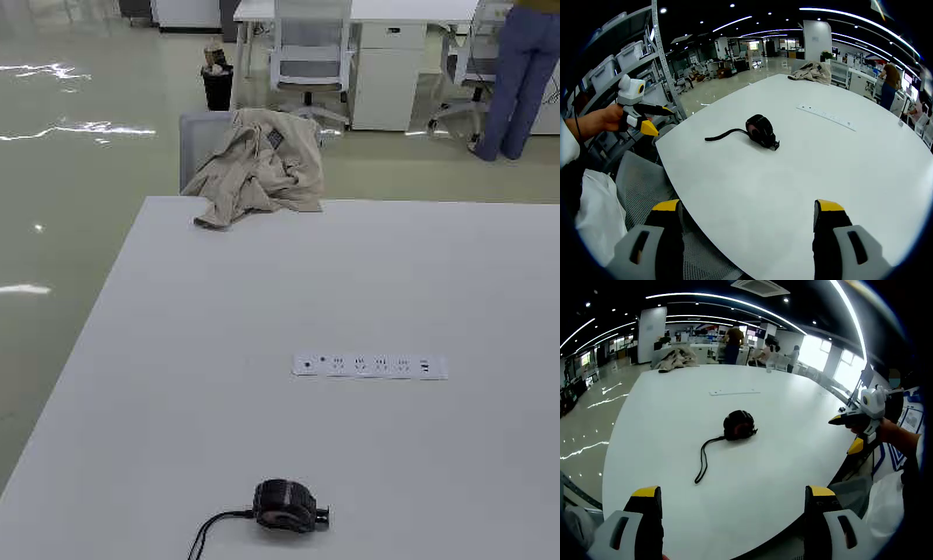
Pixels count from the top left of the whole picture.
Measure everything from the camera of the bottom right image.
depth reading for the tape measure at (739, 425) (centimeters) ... 33.9
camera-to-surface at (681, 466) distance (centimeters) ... 27.5
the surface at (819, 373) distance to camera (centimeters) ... 392.2
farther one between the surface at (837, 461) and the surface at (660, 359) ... surface at (660, 359)
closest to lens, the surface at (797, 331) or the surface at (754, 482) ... surface at (754, 482)
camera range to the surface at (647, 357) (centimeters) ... 335.5
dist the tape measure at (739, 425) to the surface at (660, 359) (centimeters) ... 113.1
